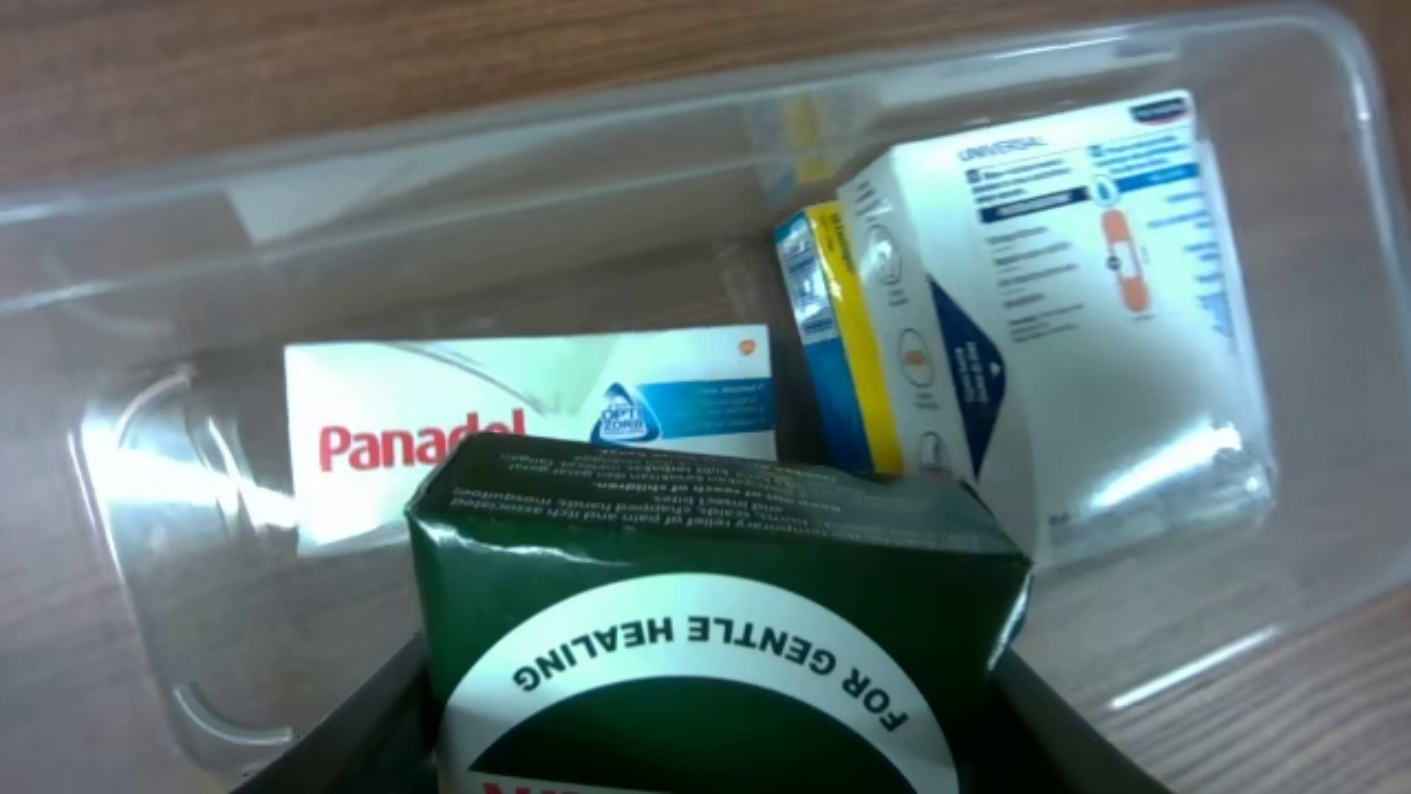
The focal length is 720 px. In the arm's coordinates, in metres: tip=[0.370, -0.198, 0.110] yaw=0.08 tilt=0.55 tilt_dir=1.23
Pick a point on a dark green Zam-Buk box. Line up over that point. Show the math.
Dark green Zam-Buk box: at (722, 625)
Going straight down, the gripper lands at: (701, 651)
Error right in the picture ≈ -0.005 m (as if seen from straight overhead; perspective puts the point's pixel right of the landing spot)
Error up in the picture ≈ 0.010 m
Picture right, in the arm's axes = (cos(yaw), sin(yaw)) = (cos(0.08), sin(0.08)) = (0.997, 0.080)
Picture up, in the arm's axes = (-sin(yaw), cos(yaw)) = (-0.080, 0.997)
Move = error right × picture right + error up × picture up = -0.005 × (0.997, 0.080) + 0.010 × (-0.080, 0.997) = (-0.006, 0.010) m
Target = tip + move = (0.370, -0.198) + (-0.006, 0.010) = (0.364, -0.188) m
Length of the move = √((-0.006)² + 0.010²) = 0.012 m
Already lined up (within 0.02 m)? 0.012 < 0.02, so yes
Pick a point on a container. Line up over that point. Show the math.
Container: at (569, 217)
Going straight down, the gripper lands at: (701, 651)
Error right in the picture ≈ -0.013 m
Error up in the picture ≈ 0.091 m
Picture right, in the arm's axes = (cos(yaw), sin(yaw)) = (cos(0.08), sin(0.08)) = (0.997, 0.080)
Picture up, in the arm's axes = (-sin(yaw), cos(yaw)) = (-0.080, 0.997)
Move = error right × picture right + error up × picture up = -0.013 × (0.997, 0.080) + 0.091 × (-0.080, 0.997) = (-0.020, 0.090) m
Target = tip + move = (0.370, -0.198) + (-0.020, 0.090) = (0.350, -0.108) m
Length of the move = √((-0.020)² + 0.090²) = 0.092 m
Already lined up (within 0.02 m)? 0.092 ≥ 0.02, so no
